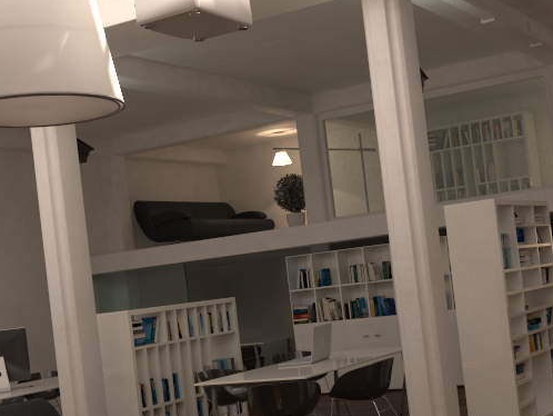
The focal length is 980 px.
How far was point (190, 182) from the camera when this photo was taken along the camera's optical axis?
75.5ft

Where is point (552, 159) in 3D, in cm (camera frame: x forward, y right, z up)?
(1561, 445, 79)

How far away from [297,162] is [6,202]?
6.87 meters

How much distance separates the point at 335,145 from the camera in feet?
58.4

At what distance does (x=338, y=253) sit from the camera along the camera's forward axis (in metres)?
17.1

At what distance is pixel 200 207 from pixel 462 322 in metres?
11.7

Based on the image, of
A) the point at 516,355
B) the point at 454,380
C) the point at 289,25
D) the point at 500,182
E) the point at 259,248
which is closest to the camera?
the point at 454,380

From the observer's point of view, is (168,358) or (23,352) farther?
(23,352)

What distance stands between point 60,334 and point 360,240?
6.56m

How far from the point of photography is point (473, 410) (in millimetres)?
11185

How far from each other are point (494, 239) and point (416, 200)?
1.73 metres

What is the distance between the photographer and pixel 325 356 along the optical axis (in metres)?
13.2

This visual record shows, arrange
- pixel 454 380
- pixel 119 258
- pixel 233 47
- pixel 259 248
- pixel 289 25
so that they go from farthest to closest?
pixel 119 258
pixel 259 248
pixel 233 47
pixel 289 25
pixel 454 380

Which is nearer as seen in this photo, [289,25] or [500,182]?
[289,25]

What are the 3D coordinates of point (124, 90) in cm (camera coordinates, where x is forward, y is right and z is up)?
(1600, -236, 183)

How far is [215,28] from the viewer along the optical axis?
767cm

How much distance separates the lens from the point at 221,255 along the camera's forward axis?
17844 mm

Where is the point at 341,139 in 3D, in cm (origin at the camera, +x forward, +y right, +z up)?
(1775, 117, 122)

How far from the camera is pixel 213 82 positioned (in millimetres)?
15416

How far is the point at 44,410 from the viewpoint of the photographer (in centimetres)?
1033

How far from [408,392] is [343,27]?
5.52 metres

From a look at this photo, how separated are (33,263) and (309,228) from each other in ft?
17.7
